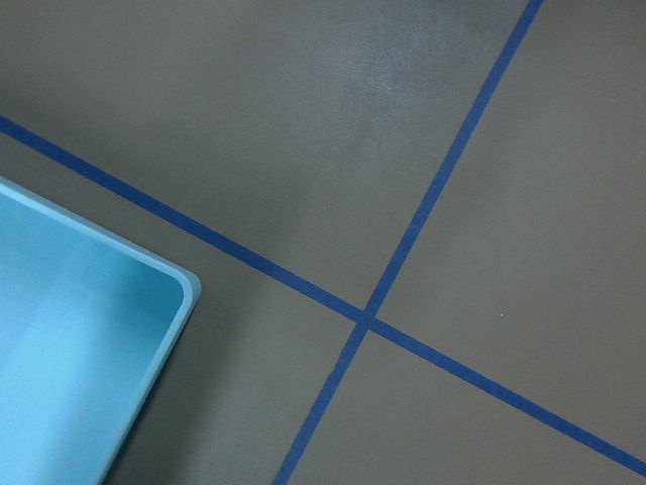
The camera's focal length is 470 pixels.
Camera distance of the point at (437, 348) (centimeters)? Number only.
35.6
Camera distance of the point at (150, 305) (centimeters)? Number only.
33.5
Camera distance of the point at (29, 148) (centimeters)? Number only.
33.3
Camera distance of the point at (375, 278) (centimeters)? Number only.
35.3
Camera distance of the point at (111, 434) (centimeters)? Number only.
32.9
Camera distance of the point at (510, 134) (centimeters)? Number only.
36.6
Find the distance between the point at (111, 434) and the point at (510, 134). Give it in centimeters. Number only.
37.2
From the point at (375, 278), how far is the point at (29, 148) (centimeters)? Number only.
26.8
